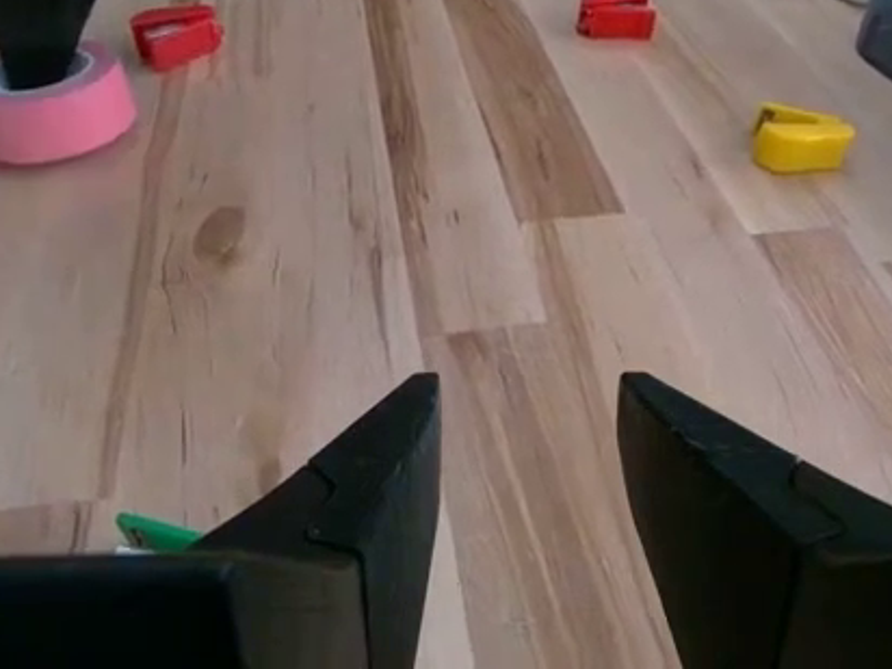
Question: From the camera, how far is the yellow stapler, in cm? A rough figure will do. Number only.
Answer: 29

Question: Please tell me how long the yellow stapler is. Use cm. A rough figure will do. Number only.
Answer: 4

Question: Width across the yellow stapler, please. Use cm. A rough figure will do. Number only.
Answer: 3

